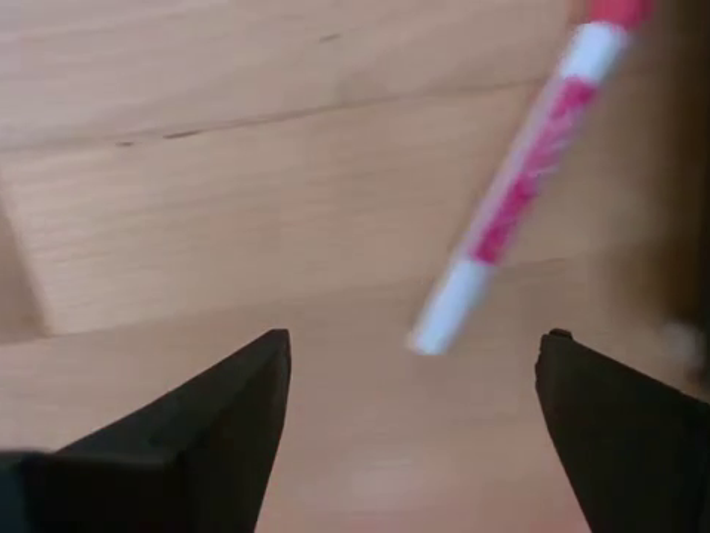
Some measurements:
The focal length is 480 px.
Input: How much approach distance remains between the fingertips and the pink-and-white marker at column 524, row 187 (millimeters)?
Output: 17 millimeters
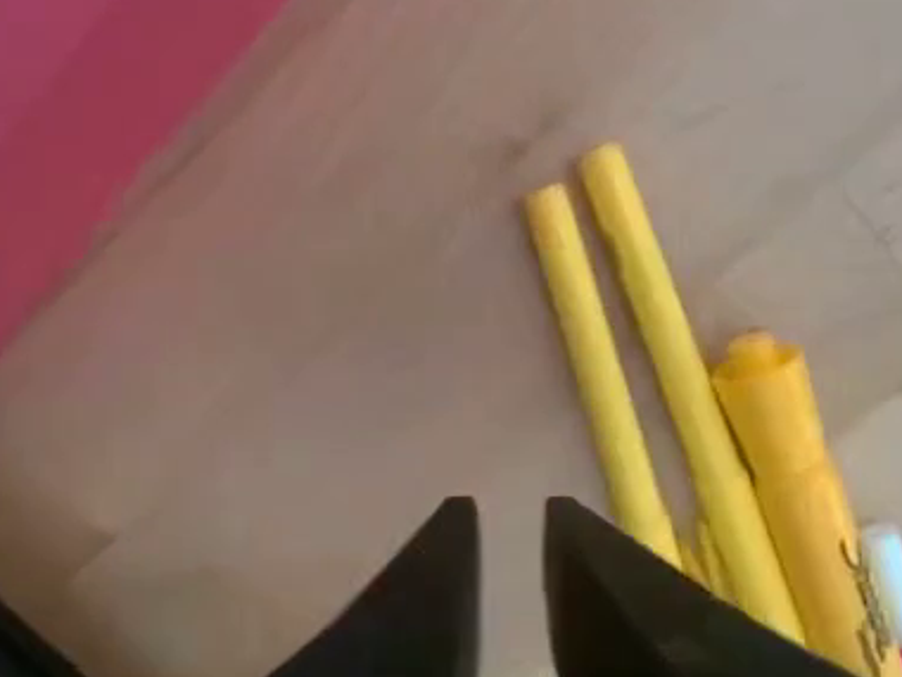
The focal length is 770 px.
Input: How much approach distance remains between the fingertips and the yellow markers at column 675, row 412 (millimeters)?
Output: 56 millimeters
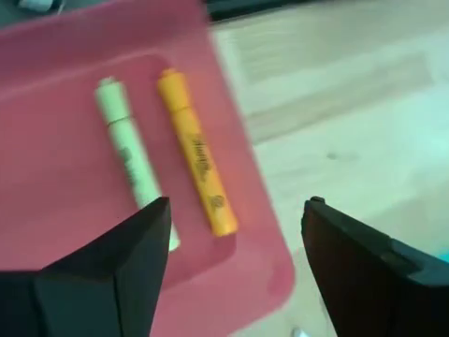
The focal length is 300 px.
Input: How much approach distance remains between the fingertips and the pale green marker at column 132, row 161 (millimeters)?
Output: 92 millimeters
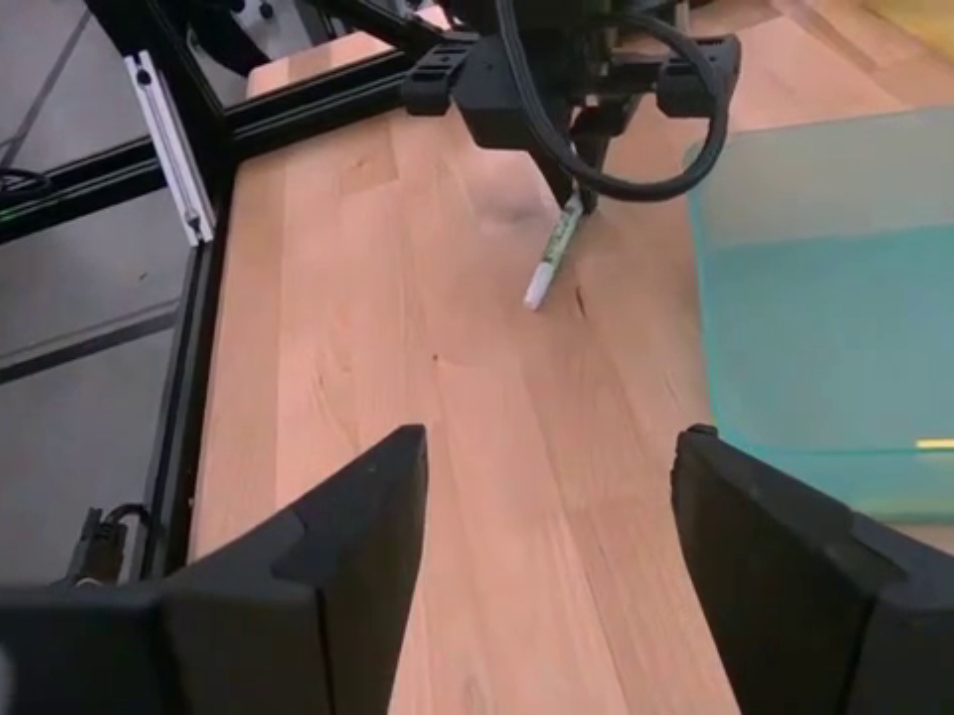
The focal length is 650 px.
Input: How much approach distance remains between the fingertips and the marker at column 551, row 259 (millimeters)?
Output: 281 millimeters
